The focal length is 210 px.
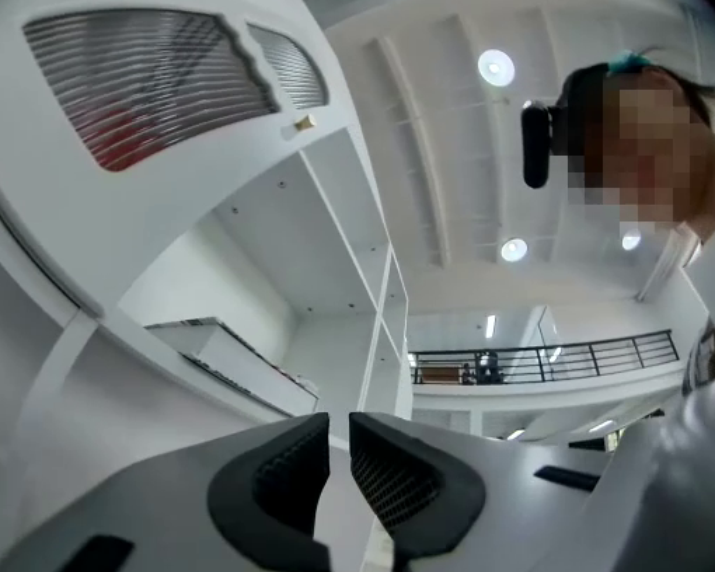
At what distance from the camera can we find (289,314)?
1.878 ft

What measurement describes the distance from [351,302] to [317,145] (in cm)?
43.8

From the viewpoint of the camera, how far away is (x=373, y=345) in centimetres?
48.1

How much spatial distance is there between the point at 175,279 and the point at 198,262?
5.8 cm

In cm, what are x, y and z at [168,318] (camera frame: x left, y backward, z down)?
(32.6, -28.2, 4.9)

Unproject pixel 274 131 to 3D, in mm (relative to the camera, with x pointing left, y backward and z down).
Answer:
(96, -218, -191)

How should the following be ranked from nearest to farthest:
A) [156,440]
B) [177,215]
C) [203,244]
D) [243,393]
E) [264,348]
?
[177,215]
[243,393]
[156,440]
[203,244]
[264,348]

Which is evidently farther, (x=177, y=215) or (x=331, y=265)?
(x=331, y=265)

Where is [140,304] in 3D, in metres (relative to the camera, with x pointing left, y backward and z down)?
(0.347, -0.240, 0.020)

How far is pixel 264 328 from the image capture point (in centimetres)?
48.3

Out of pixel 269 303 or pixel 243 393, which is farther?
pixel 269 303

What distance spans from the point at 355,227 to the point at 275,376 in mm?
603

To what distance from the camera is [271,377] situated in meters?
0.181

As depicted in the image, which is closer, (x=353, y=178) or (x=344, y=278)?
(x=344, y=278)

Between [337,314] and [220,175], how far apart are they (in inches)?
17.67

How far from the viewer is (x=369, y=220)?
2.249 ft

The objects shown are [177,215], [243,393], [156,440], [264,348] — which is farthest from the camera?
[264,348]

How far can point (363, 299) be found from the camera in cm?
49.6

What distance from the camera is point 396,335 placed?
0.826 meters

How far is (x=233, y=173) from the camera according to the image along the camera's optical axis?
0.547 feet

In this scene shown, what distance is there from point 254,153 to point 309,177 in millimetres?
127

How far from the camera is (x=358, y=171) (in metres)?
0.577

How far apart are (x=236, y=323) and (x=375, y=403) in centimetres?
50.9
